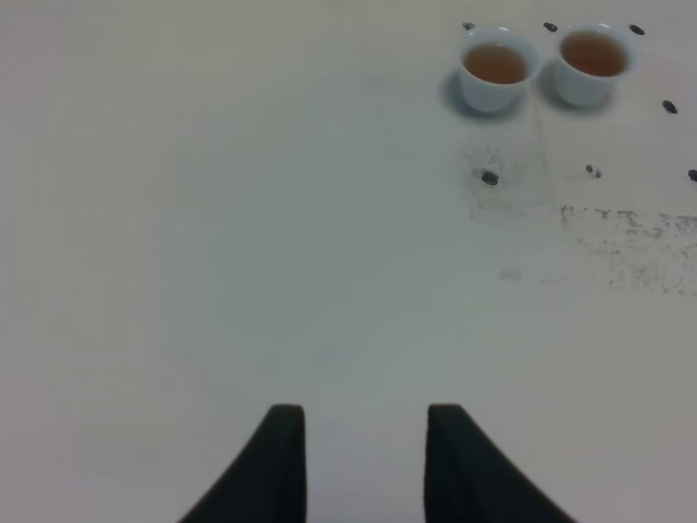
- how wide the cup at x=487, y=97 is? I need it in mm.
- 53 millimeters
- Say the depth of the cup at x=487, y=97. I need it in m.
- 0.445 meters
